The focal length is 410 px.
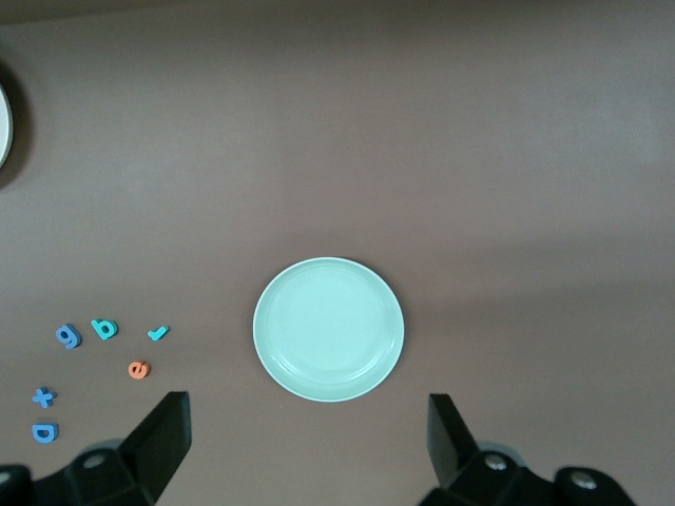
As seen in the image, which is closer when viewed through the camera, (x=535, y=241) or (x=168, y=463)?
(x=168, y=463)

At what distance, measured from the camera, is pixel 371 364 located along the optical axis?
1.831 feet

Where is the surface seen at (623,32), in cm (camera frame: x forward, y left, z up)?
(48.8, -34.2, 26.8)

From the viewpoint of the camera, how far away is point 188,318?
0.565m

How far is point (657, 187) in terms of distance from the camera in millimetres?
514

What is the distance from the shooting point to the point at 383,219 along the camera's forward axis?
20.99 inches

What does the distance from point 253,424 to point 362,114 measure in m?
0.455

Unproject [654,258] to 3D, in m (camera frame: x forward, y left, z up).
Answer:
(0.528, -0.410, -0.005)

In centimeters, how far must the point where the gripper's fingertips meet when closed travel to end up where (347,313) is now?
39.1

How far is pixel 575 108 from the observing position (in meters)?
0.503

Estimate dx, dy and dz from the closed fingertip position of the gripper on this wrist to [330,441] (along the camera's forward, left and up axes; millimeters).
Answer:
(423, 3, -210)

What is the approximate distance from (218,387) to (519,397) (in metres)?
0.423

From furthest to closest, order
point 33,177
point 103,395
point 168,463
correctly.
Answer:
1. point 103,395
2. point 33,177
3. point 168,463

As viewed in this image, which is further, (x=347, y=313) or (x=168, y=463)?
(x=347, y=313)

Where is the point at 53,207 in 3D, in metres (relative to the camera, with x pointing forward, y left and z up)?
(0.547, 0.388, 0.064)

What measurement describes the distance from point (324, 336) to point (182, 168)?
29.3cm

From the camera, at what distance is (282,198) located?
53.4 centimetres

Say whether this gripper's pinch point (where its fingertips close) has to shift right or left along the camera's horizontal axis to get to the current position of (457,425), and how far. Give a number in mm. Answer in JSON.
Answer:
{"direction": "right", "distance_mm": 46}

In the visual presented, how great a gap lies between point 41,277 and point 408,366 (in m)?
0.525

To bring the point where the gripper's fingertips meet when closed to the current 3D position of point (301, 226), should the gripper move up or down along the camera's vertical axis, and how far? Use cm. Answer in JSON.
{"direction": "up", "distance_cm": 9.7}

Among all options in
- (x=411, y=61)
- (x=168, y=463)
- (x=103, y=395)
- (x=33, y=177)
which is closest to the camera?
(x=168, y=463)

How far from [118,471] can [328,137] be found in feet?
1.527

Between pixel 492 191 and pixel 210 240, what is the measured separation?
1.229 ft

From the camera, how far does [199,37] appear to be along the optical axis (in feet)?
1.659

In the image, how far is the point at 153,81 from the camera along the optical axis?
0.516 m

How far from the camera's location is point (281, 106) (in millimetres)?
515

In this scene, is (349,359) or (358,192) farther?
(349,359)
